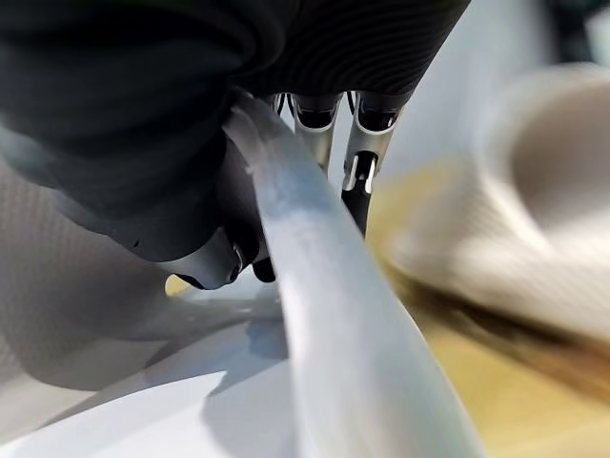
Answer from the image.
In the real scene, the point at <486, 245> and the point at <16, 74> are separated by 0.161 m, point to point.
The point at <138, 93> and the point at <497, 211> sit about 0.152 m from each other.
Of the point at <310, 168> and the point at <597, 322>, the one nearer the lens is the point at <310, 168>.
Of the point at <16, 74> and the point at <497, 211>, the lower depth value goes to the point at <16, 74>.
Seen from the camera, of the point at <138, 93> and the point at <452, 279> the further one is the point at <452, 279>.
